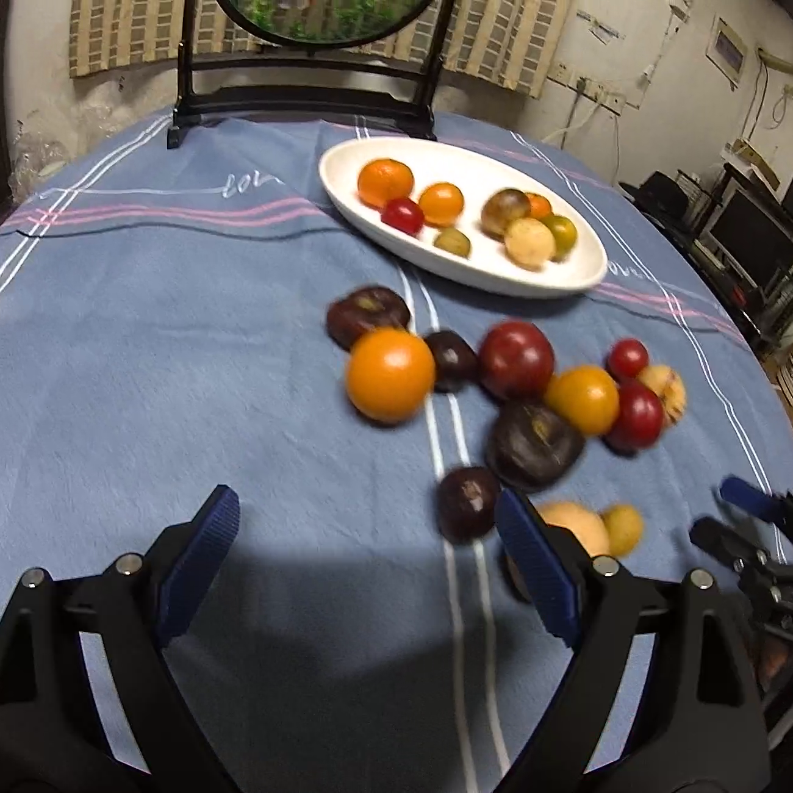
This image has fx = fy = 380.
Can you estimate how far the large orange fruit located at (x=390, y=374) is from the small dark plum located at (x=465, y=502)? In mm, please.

About 57 millimetres, straight-line.

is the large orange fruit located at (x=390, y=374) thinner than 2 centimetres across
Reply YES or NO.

NO

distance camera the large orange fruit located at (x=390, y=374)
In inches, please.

Close to 5.8 inches.

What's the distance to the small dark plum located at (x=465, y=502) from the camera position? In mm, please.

About 127 millimetres.

